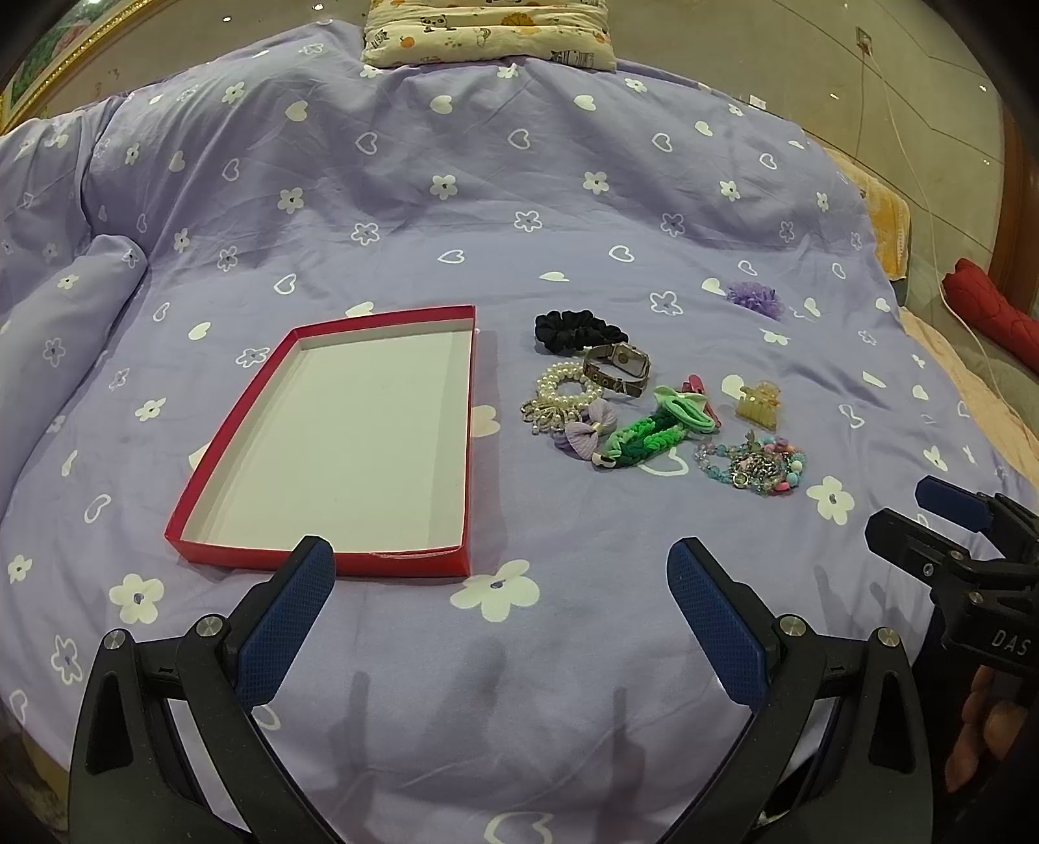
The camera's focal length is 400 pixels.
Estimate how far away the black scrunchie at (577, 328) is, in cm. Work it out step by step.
Physical size: about 8.6 cm
Opposite edges: (534, 333), (623, 332)
Apparent size = sqrt((623 - 534)^2 + (333 - 332)^2) = 89 px
Distance = focal length * physical size / apparent size = 400 * 8.6 / 89 = 38.7 cm
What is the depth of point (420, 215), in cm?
53.6
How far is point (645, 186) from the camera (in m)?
0.540
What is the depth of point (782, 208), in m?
0.520
